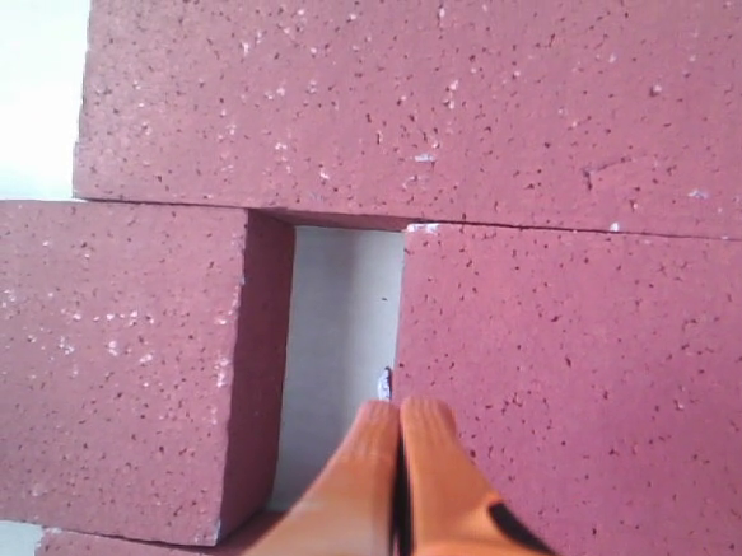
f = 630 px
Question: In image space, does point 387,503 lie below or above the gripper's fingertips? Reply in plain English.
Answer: Point 387,503 appears below the gripper's fingertips in the photo.

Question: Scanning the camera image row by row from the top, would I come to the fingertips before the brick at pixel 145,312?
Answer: No.

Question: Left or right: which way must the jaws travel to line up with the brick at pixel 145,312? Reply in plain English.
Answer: To line up with the brick at pixel 145,312, the gripper must shift left.

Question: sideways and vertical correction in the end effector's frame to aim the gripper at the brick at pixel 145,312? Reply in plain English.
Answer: The in-plane displacement from the gripper axis to the brick at pixel 145,312 amounts to 9.3 cm to the left and 2.1 cm down.

